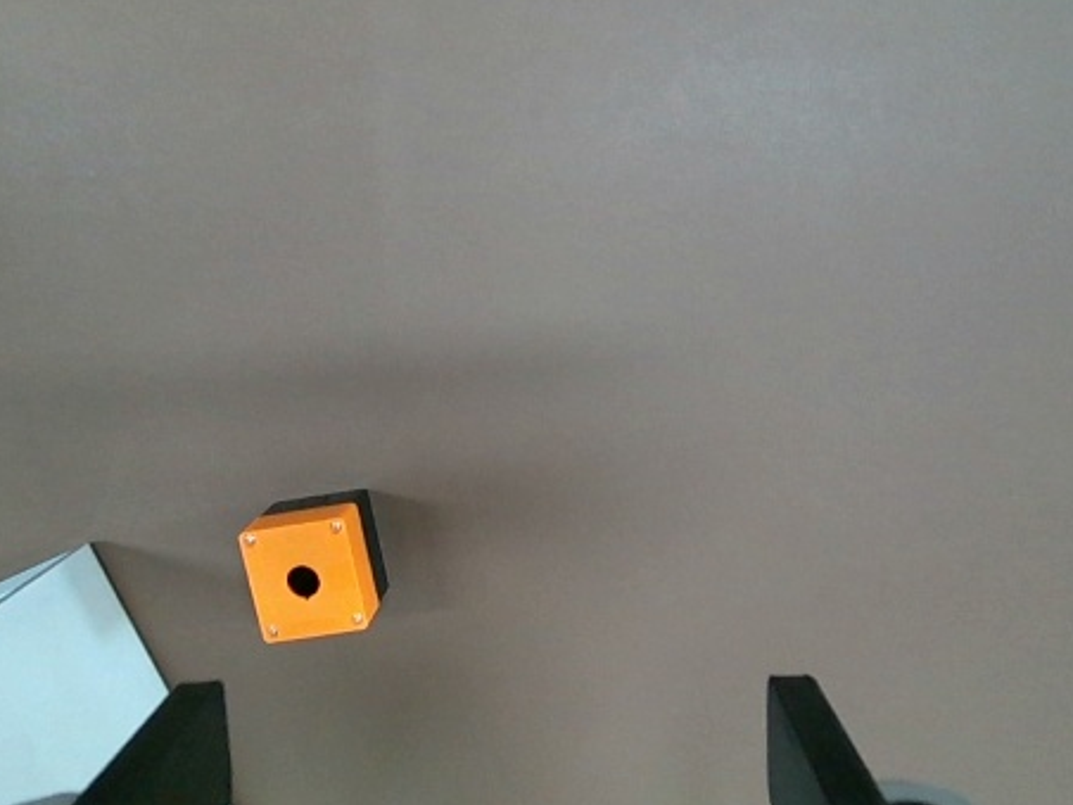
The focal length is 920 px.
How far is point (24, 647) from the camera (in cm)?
55.8
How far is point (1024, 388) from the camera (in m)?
0.610
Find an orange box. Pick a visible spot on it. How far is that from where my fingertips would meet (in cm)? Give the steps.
Where the fingertips would meet: pixel (498, 692), depth ≈ 16.4 cm
Orange box: pixel (312, 556), depth ≈ 59.4 cm
Ahead = object depth − fingertip depth = 59.4 − 16.4 = 43.0 cm
Right of the fingertips ≈ -14.9 cm
Down from the fingertips ≈ 6.9 cm
Distance = √(ahead² + right² + down²) = √(43.0² + (-14.9)² + 6.9²) = 46.0 cm
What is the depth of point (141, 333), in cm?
63.6
